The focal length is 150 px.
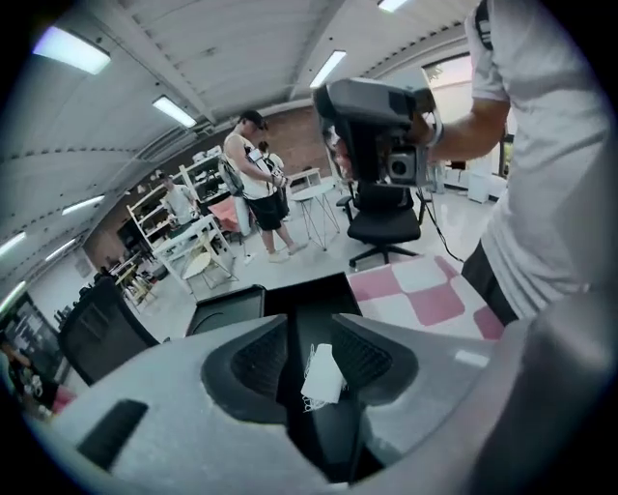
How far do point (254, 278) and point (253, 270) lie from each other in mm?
186

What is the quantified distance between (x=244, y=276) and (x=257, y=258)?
36.0cm

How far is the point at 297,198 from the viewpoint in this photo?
1.647m

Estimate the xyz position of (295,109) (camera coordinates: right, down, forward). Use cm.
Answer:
(-38.0, -376.0, 320.8)

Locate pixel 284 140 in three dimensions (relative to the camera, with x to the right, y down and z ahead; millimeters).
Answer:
(-710, -2925, 3580)

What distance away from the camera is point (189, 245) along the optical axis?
1744 millimetres

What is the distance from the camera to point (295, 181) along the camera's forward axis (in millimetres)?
4219

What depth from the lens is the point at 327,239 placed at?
82.03 inches

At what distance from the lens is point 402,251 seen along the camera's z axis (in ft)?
4.377

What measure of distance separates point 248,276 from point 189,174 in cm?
316.7

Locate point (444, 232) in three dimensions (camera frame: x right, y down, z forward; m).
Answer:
(1.803, -0.158, 1.537)

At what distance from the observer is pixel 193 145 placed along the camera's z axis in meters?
2.773

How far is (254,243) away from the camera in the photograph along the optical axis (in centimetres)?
264.6

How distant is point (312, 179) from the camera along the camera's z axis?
4326 mm

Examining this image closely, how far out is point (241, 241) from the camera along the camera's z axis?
2875 mm
